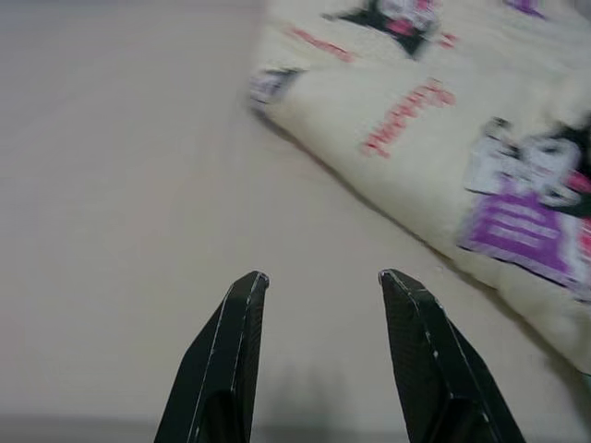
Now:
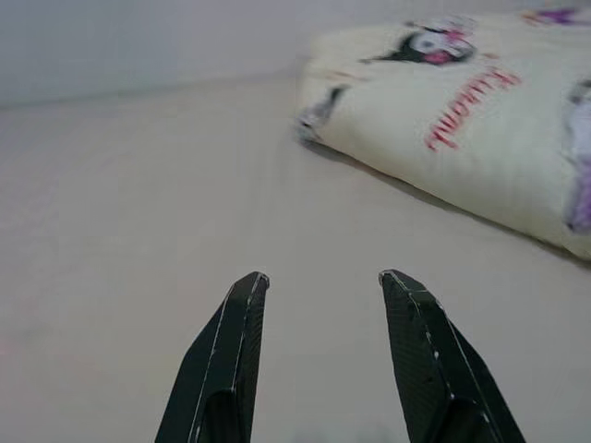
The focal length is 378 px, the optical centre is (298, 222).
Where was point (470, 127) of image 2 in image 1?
[401, 140]
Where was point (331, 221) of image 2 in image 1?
[271, 206]
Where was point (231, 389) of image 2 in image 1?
on the gripper
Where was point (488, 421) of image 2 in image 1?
on the gripper
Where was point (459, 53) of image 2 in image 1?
[422, 25]
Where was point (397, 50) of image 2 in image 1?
[364, 8]
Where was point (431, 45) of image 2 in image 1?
[398, 10]
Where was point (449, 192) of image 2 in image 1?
[375, 194]
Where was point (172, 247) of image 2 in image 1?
[123, 217]
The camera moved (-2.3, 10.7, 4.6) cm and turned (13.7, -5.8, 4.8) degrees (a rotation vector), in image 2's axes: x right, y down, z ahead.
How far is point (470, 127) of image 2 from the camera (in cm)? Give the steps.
Match in image 1: (401, 140)
Lens distortion: small
Corrected for the turn = (401, 140) rotated by (-13.7, 5.8, -4.8) degrees = (437, 221)
Shift in y = 221 − 127 = 94 px
Pixels from centre = 221 − 222 = -1 px
Depth = (focal length × move down − pixels from centre × move ahead) ÷ shift = (378 × 10.7 − (-1) × 4.6) ÷ 94 = (4044.6 − (-4.6)) ÷ 94 = 4049.2 ÷ 94 = 43.1 cm
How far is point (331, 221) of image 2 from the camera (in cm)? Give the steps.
Match in image 1: (271, 206)
Lens distortion: small
Corrected for the turn = (271, 206) rotated by (-13.7, 5.8, -4.8) degrees = (312, 298)
Shift in y = 298 − 221 = 77 px
Pixels from centre = 298 − 222 = 76 px
Depth = (focal length × move down − pixels from centre × move ahead) ÷ shift = (378 × 10.7 − 76 × 4.6) ÷ 77 = (4044.6 − 349.6) ÷ 77 = 3695 ÷ 77 = 48.0 cm
